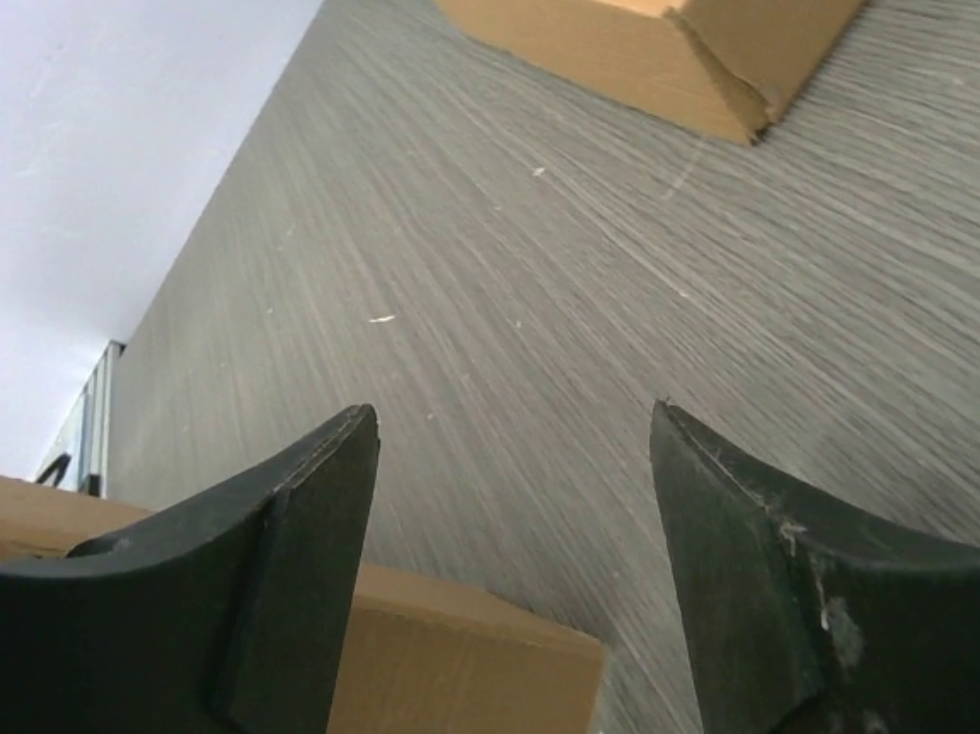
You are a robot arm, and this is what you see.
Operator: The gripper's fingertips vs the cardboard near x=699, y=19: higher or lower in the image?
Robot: lower
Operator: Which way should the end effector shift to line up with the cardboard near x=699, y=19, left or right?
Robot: right
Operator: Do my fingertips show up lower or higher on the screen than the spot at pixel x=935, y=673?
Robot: higher
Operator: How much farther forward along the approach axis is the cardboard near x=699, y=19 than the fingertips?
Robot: 10.5 centimetres
